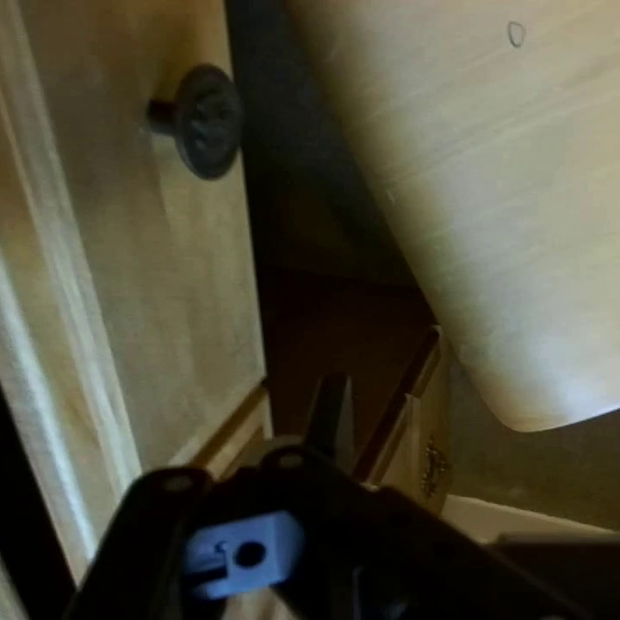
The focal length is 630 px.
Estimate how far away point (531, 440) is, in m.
1.01
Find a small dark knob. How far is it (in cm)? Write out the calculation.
Pixel: (199, 117)
Edges: (177, 90), (236, 151)
Apparent span = sqrt((236 - 177)**2 + (151 - 90)**2) = 85 px
Actual span ~ 2.5 cm
Distance from the camera = focal length * actual span / apparent span = 630 * 2.5 / 85 = 18.5 cm
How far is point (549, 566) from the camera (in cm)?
9.0
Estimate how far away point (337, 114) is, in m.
0.44
